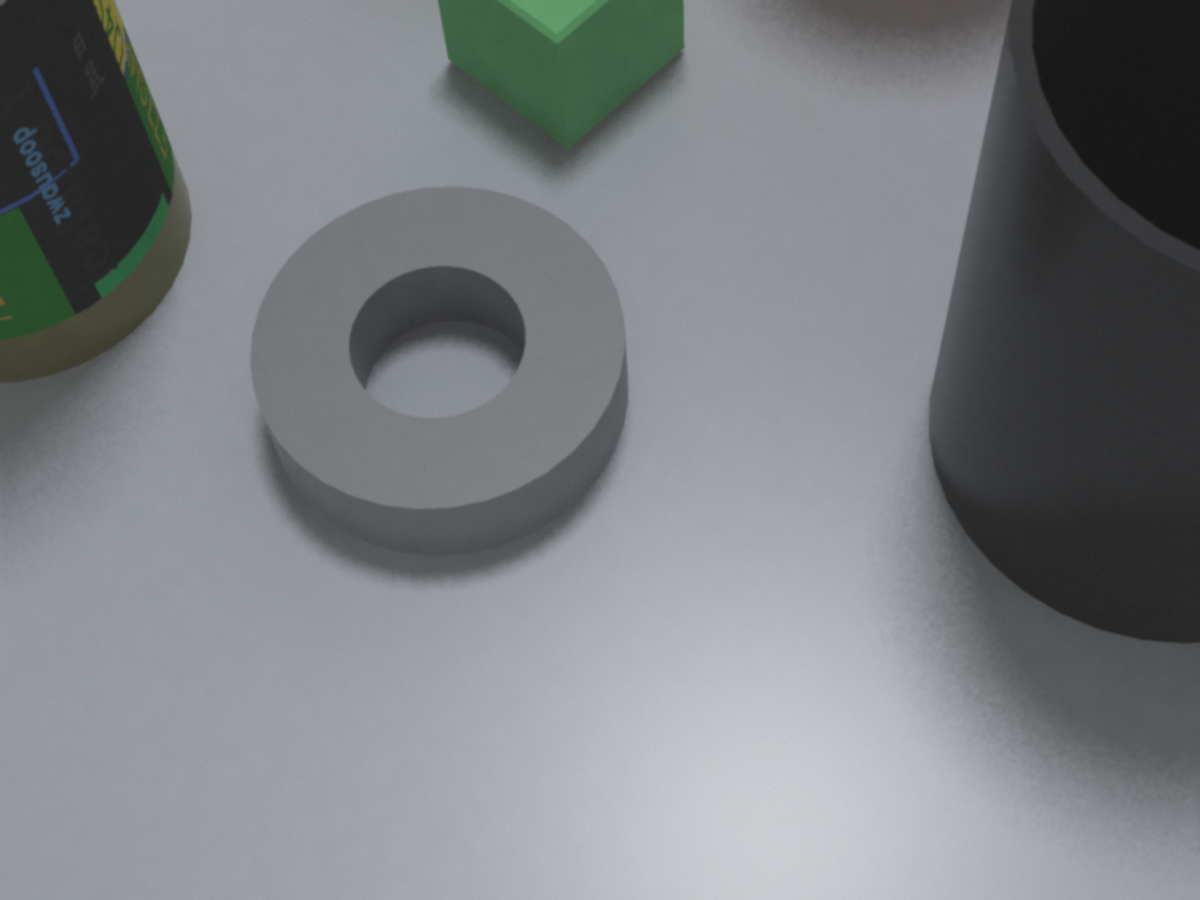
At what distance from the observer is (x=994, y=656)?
0.339 metres

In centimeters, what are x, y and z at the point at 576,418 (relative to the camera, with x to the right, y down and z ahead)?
(-0.4, -0.6, 34.3)

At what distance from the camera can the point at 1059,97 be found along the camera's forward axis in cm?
32.0

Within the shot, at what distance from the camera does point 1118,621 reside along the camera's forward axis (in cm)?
33.5

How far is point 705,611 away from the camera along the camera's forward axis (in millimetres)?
345

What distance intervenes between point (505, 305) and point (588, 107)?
51 millimetres

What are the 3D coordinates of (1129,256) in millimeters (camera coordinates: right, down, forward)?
(69, -25, 253)

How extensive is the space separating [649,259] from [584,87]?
0.036 m

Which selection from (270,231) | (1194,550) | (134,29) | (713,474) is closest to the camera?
(1194,550)

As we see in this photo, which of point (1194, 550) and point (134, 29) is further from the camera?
point (134, 29)

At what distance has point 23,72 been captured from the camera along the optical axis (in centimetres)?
31.2

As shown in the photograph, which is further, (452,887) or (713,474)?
(713,474)

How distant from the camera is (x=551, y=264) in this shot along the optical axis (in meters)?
0.358

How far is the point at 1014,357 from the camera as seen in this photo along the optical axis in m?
0.295

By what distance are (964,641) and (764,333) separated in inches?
2.81

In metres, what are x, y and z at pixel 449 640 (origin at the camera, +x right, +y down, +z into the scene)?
(-0.027, 0.034, 0.345)

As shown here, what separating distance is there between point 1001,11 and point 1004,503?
12.8 cm

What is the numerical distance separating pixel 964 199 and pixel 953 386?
0.067m

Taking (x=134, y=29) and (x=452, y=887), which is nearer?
(x=452, y=887)

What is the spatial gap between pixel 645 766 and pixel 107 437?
0.120 metres

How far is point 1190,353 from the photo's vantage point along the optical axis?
0.857 ft

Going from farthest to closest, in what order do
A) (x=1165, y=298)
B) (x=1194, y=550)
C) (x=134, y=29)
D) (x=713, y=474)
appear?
(x=134, y=29) → (x=713, y=474) → (x=1194, y=550) → (x=1165, y=298)

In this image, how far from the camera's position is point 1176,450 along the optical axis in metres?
0.282
